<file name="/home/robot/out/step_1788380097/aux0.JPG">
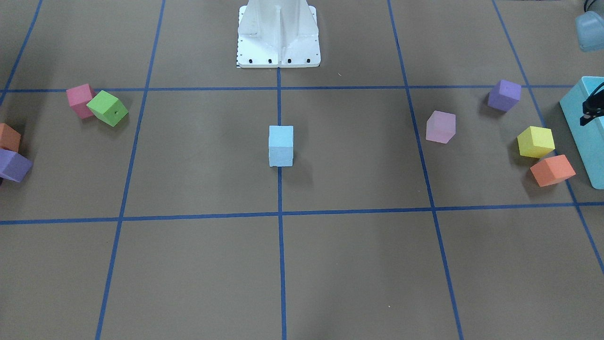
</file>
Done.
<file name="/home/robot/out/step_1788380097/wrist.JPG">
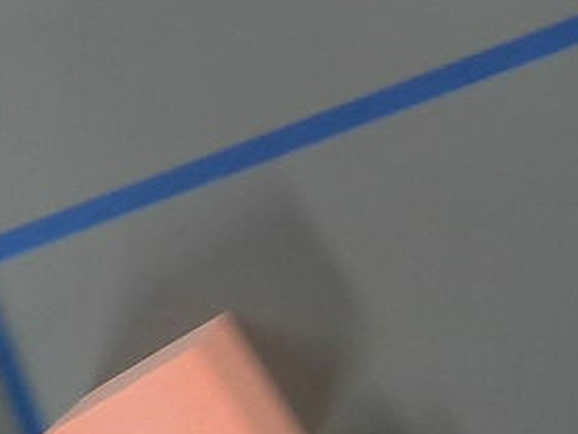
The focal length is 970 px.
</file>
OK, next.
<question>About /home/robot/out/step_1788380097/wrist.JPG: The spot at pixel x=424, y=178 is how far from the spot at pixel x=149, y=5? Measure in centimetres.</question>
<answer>11.8 centimeters</answer>
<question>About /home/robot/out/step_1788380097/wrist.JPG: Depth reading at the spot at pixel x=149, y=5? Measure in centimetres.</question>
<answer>34.9 centimeters</answer>
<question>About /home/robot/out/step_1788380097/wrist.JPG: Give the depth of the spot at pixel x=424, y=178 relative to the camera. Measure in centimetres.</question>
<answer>34.8 centimeters</answer>
